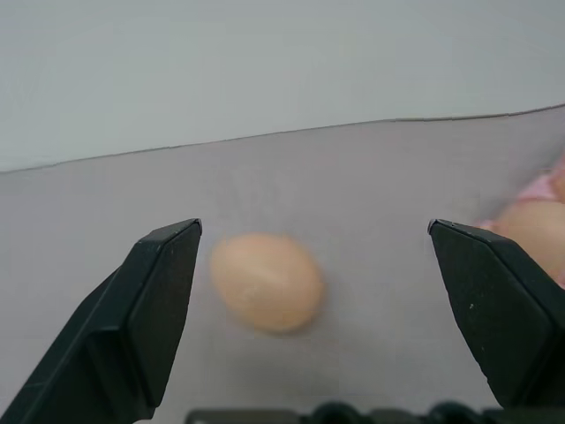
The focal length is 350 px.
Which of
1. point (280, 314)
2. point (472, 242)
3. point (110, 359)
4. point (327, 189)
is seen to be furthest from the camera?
point (327, 189)

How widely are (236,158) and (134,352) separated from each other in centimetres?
17.6

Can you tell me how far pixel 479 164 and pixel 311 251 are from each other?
13.5 cm

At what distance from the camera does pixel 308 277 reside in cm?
14.4

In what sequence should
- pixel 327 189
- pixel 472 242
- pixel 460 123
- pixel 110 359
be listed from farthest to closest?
pixel 460 123, pixel 327 189, pixel 472 242, pixel 110 359

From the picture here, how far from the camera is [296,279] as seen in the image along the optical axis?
14.2 cm

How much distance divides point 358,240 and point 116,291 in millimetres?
143

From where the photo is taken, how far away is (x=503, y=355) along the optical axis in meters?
0.070

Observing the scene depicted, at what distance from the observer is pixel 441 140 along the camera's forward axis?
0.799 feet

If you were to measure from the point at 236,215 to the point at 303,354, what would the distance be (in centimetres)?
8.4

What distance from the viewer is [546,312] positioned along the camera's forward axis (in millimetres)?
61

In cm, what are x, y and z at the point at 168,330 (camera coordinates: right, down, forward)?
(-2.5, 2.5, 7.4)

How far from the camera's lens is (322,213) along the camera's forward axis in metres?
0.201

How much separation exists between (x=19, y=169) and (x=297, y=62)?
0.705ft

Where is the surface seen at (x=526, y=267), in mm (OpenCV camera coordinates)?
(50, 11, 70)

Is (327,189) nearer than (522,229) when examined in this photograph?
No

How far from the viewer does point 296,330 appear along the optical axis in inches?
6.19

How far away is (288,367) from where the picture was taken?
147 mm

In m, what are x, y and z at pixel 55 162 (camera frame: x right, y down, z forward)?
(-0.145, -0.033, 0.219)

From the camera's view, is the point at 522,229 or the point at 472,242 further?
the point at 522,229

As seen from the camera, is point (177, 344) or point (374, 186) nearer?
point (177, 344)

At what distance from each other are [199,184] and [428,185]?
0.465 ft

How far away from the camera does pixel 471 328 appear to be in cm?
8.1
